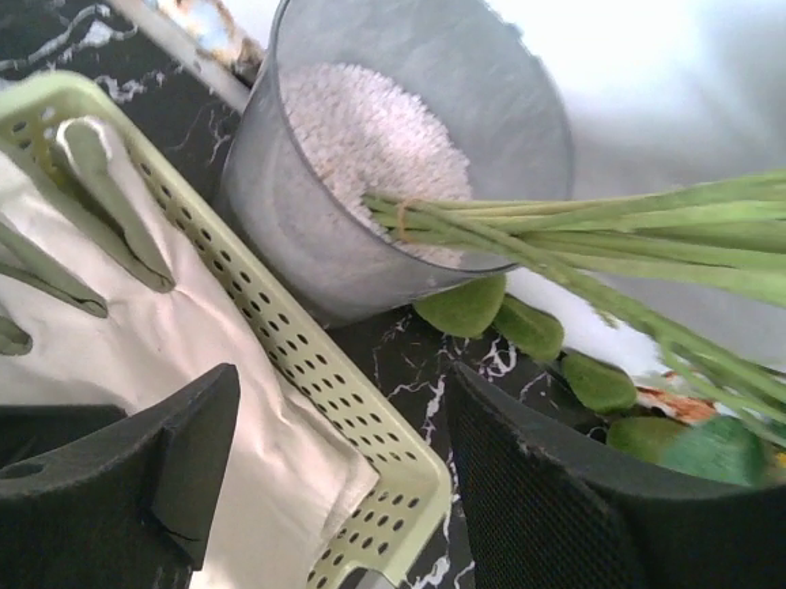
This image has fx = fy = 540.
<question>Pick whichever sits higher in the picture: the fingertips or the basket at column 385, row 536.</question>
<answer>the fingertips</answer>
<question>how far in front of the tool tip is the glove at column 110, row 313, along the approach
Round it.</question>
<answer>8 cm</answer>
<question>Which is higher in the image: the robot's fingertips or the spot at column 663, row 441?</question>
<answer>the robot's fingertips</answer>
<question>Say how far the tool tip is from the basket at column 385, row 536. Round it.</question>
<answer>19 cm</answer>
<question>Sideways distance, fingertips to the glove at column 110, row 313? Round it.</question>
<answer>left: 12 cm</answer>
